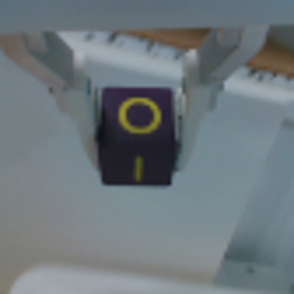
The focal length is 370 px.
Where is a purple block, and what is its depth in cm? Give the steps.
Location: (141, 145)
Opposite edges: (99, 136), (173, 136)
Apparent span = 173 − 99 = 74 px
Physical span ≈ 3.2 cm
Depth = focal length × physical span ÷ apparent span = 370 × 3.2 ÷ 74 = 16.0 cm
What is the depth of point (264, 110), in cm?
27.1
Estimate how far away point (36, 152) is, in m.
0.275
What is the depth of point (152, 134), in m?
0.163
